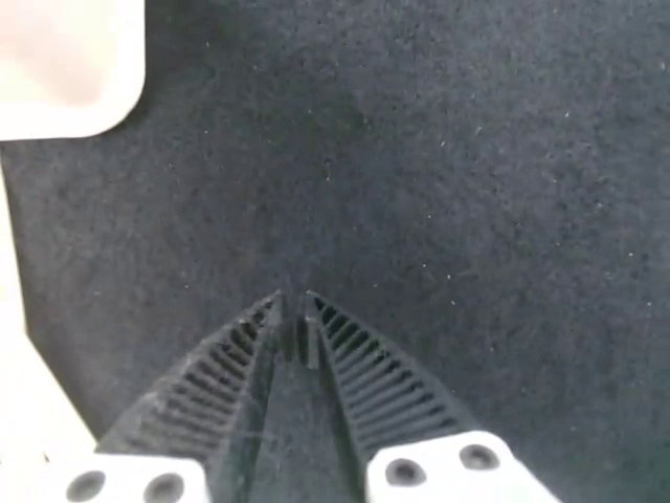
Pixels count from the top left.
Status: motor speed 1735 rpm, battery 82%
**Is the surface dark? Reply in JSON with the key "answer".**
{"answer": "yes"}

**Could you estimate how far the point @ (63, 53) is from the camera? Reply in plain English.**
The distance from the camera to the point @ (63, 53) comes out to 13.8 centimeters.

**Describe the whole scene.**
A gripper with two ribbed black fingers on white mounts reaches in over a dark, speckled surface. The rounded corner of a pale object shows at the top left, and something white runs along the left edge. The rest of the surface looks clear apart from tiny light specks.

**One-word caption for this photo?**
Gripper

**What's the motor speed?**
The motor speed is 1735 rpm.

